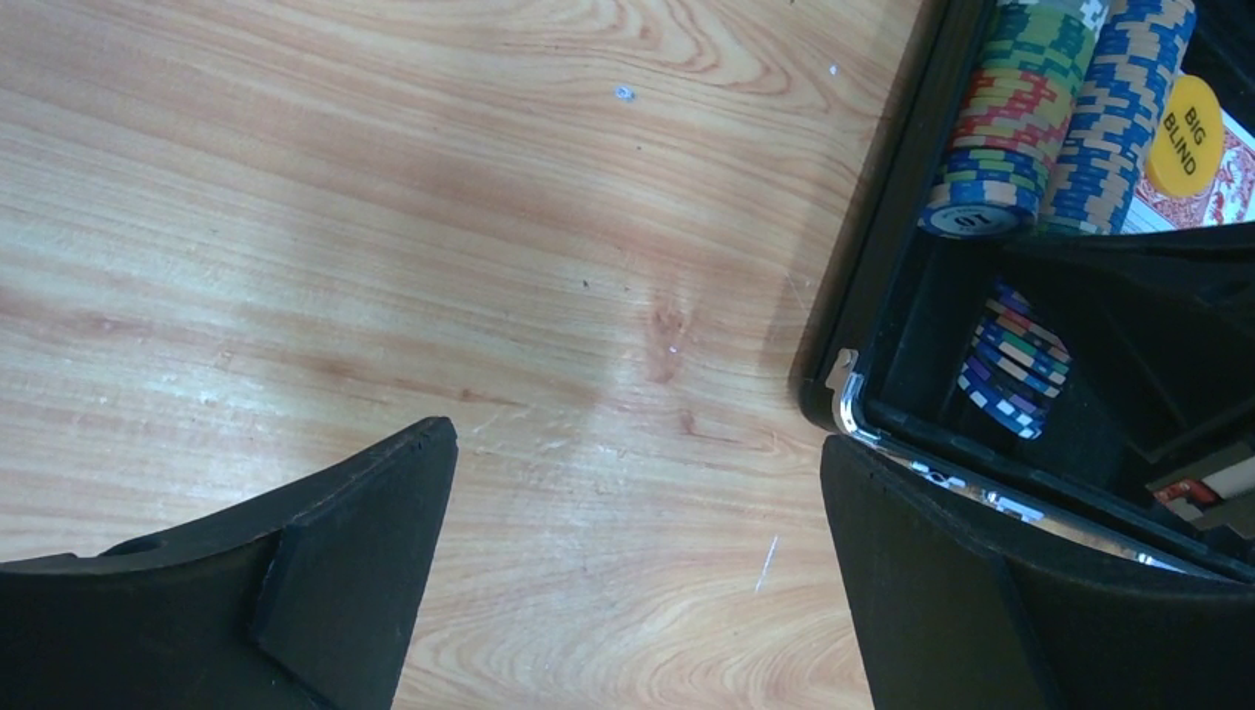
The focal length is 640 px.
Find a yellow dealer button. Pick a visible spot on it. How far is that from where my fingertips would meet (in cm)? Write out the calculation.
Where the fingertips would meet: pixel (635, 441), depth ~ 14.9 cm
Yellow dealer button: pixel (1187, 147), depth ~ 26.0 cm
Forward = object depth - fingertip depth = 26.0 - 14.9 = 11.1 cm
Right of the fingertips ~ 22.7 cm
Down from the fingertips ~ -10.7 cm
Distance = sqrt(forward**2 + right**2 + down**2) = sqrt(11.1**2 + 22.7**2 + (-10.7)**2) = 27.4 cm
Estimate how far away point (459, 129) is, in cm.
18.7
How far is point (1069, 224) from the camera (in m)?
0.226
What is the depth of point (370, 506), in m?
0.104
